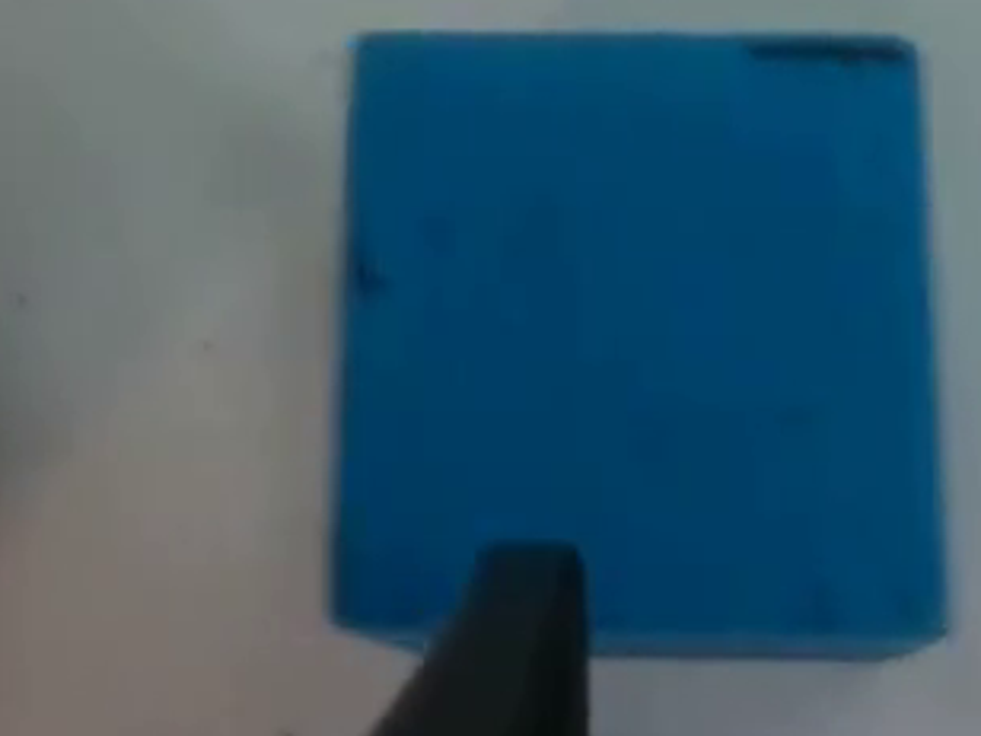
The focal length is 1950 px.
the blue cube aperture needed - 5 centimeters.
